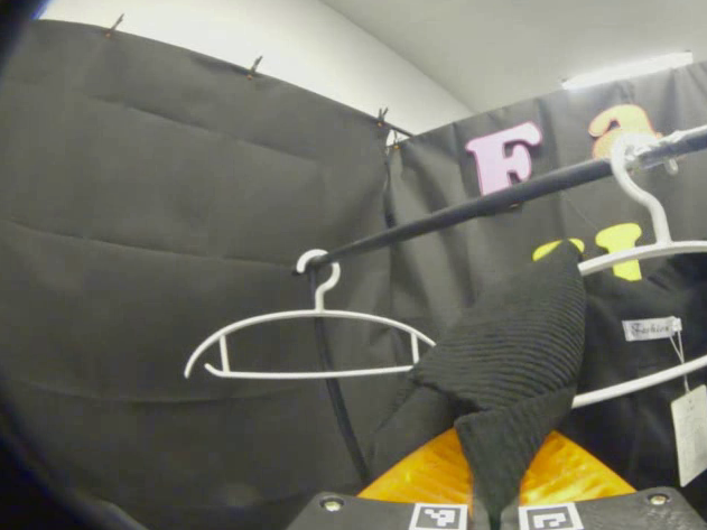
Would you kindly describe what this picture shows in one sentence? An orange-fingered gripper is holding part of a black ribbed garment beside white hangers on a black rail, with dark curtains and colorful letters behind.
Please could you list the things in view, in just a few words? Hangers, rail, black garment, tag, letters, curtains, gripper, light
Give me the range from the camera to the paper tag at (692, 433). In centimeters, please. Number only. 15.0
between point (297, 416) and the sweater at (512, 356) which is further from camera point (297, 416)
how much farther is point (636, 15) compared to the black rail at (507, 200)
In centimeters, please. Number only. 102.9
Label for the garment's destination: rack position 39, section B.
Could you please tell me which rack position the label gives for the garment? The label gives rack position 39.
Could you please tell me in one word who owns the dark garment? Unknown
